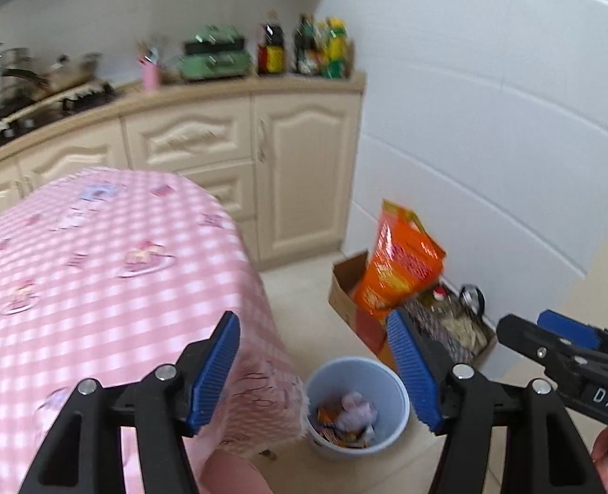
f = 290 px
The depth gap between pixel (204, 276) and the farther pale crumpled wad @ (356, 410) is 45 cm.
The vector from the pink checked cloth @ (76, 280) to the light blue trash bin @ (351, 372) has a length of 64 cm.
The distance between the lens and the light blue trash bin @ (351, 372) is 68 cm.
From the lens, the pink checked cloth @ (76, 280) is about 21 cm away.
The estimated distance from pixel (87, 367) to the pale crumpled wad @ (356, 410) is 70 cm.
